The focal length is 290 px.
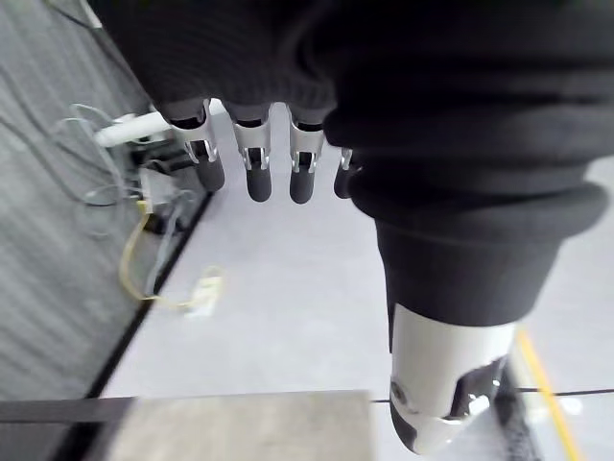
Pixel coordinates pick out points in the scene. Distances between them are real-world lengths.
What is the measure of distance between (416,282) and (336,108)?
4.2cm

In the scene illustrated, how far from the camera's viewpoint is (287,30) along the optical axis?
0.057 meters

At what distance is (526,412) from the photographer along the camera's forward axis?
0.457 metres

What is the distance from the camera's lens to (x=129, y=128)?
3.000 ft

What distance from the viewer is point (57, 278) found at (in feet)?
2.361

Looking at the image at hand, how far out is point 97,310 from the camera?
2.653 feet

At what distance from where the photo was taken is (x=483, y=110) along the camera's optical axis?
0.140 ft

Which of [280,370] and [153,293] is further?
[153,293]

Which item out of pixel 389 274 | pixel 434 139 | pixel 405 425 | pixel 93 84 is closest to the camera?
pixel 434 139

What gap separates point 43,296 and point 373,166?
0.914m

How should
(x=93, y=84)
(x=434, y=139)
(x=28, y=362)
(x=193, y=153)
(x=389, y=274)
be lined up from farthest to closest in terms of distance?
(x=93, y=84)
(x=28, y=362)
(x=193, y=153)
(x=389, y=274)
(x=434, y=139)

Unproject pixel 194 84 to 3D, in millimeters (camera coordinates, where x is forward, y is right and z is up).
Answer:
(85, -35, 45)

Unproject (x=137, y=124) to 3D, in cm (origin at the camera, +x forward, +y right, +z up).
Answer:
(91.9, -55.4, 36.5)

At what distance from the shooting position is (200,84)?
8.4 cm

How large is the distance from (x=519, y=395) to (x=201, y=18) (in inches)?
24.09

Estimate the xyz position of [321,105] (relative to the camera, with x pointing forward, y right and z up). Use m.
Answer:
(0.088, 0.003, 0.041)

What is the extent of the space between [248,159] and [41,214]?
0.817m

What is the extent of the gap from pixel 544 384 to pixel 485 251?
0.610m

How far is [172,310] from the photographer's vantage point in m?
0.873

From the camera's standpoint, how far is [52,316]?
698mm

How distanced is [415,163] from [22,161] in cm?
95.5

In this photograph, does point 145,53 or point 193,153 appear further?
point 193,153

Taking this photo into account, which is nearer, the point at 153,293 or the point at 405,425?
the point at 405,425
